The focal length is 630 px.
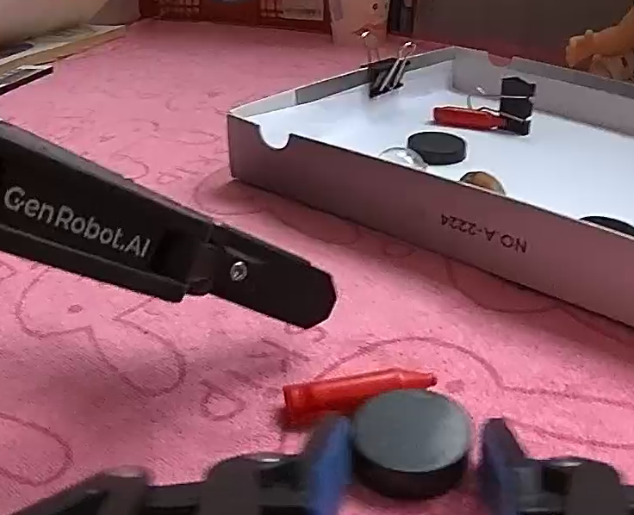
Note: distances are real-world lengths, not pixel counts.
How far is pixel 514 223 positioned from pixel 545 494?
0.490ft

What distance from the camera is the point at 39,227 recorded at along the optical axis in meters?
0.109

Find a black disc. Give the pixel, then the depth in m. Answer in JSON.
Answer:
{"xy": [413, 444], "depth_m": 0.152}

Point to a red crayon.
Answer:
(353,390)

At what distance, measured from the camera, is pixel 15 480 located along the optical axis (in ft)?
0.558

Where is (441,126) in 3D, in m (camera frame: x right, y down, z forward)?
(0.078, -0.084, 0.399)

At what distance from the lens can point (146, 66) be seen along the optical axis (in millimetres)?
589

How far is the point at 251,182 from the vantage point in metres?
0.329

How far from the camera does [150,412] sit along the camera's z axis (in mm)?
195

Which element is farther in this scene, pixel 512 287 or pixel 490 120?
pixel 490 120

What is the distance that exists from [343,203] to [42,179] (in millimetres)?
194

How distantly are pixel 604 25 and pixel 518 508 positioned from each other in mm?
568

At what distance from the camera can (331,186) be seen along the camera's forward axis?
29.0 centimetres

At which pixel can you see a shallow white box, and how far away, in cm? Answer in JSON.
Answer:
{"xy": [550, 255], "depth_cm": 22.7}

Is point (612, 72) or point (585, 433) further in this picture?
point (612, 72)

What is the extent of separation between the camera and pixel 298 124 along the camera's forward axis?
359 millimetres

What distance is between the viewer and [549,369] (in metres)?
0.202

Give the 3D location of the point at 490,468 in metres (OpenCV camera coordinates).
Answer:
(0.033, 0.042, 0.118)

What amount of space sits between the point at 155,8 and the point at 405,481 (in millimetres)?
892

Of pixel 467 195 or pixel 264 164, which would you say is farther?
pixel 264 164
